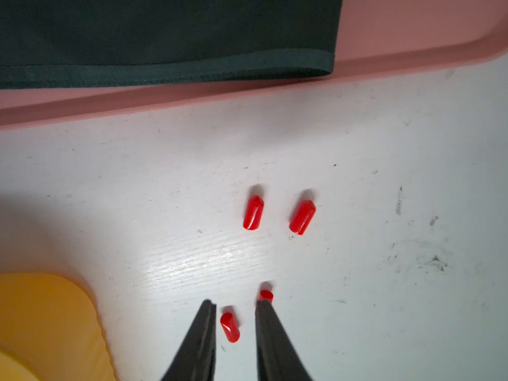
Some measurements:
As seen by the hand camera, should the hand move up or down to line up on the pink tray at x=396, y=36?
up
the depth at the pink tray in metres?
0.124 m
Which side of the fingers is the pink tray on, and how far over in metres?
0.095 m right
